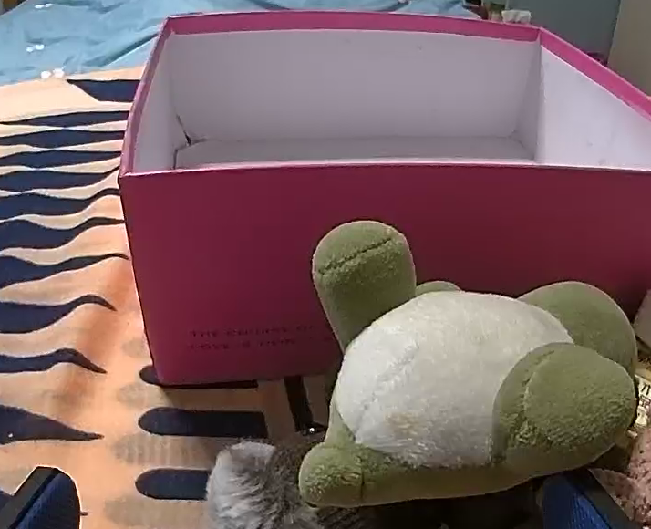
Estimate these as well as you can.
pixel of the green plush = <456, 389>
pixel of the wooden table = no wooden table in view
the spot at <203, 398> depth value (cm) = 23.6
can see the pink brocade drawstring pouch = false
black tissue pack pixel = not in the image
